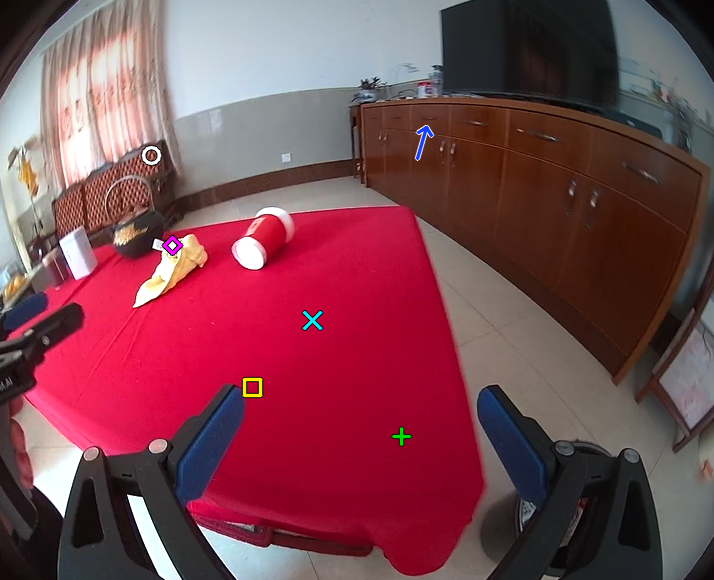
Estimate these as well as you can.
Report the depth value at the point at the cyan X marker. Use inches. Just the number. 11.3
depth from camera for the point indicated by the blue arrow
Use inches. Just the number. 51.9
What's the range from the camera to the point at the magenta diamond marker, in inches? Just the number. 15.4
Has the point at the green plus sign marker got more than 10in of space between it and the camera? No.
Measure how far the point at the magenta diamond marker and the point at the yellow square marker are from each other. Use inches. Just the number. 12.6
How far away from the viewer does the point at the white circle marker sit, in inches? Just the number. 71.2
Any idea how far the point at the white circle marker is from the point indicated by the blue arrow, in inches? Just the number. 91.8
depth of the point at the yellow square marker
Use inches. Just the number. 8.6
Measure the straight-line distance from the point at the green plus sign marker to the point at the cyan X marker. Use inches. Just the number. 6.0
